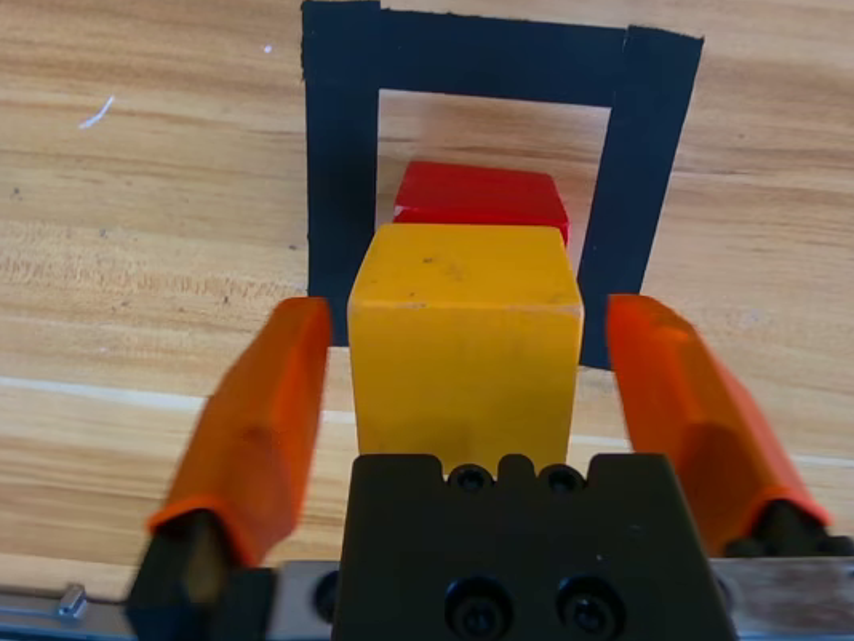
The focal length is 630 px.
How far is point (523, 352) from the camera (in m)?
0.114
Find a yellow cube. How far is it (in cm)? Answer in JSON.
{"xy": [464, 310], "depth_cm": 11.0}
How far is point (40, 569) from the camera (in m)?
0.262
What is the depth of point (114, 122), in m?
0.175
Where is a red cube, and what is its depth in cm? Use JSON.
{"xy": [442, 194], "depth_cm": 15.2}
